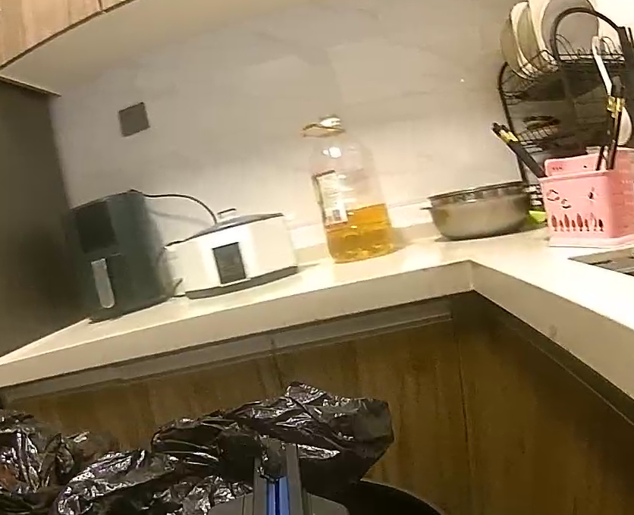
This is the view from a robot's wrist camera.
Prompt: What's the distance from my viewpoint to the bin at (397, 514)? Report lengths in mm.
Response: It's 272 millimeters away.

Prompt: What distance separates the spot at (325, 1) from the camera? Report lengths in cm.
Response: I'd estimate 122.8 centimeters.

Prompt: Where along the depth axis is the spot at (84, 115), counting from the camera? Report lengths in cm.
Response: Roughly 130.2 centimeters from the viewpoint.

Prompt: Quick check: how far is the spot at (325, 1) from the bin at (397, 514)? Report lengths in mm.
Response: Somewhere around 1327 millimeters.

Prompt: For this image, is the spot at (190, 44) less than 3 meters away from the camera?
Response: yes

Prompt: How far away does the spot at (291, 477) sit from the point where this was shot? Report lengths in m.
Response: Around 0.097 meters.

